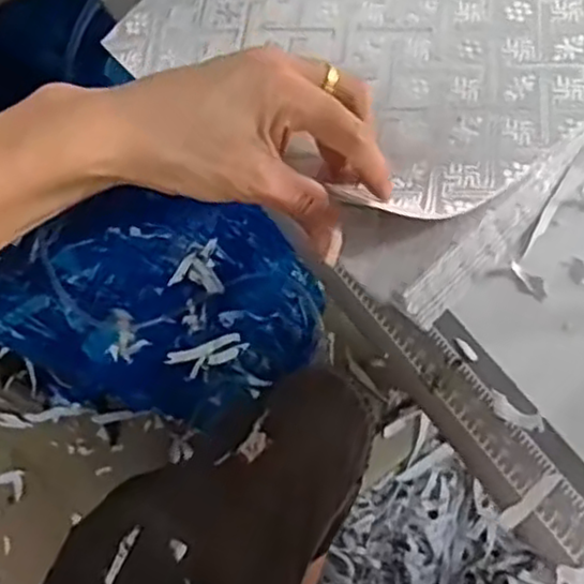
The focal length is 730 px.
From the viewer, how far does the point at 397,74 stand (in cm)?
43.8

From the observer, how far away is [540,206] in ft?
1.400

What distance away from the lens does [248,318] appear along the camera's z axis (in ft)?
3.727

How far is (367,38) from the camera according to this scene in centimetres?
44.9

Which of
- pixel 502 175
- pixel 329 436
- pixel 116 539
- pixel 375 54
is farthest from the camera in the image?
pixel 329 436

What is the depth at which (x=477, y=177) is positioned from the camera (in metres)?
0.404

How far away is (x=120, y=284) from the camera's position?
3.350ft

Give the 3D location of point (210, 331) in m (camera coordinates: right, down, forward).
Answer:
(-0.118, 0.056, 1.095)

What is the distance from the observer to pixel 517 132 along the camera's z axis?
1.353 ft

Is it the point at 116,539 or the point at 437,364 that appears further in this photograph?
the point at 116,539

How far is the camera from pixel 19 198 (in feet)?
1.073

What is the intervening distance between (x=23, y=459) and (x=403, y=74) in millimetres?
914

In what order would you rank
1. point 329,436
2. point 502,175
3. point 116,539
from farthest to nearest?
point 329,436 → point 116,539 → point 502,175

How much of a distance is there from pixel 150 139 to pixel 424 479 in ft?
2.634

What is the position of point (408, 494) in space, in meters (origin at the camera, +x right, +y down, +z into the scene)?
(0.163, 0.277, 1.031)

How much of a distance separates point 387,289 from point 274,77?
133 mm

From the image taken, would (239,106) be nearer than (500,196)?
Yes

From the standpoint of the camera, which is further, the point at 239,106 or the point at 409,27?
the point at 409,27

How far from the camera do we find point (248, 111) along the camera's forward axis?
33.5 cm

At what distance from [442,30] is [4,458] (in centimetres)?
94.7

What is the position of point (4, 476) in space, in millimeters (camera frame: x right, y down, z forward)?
(-411, 261, 1124)

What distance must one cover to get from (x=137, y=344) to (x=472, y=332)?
0.708 m
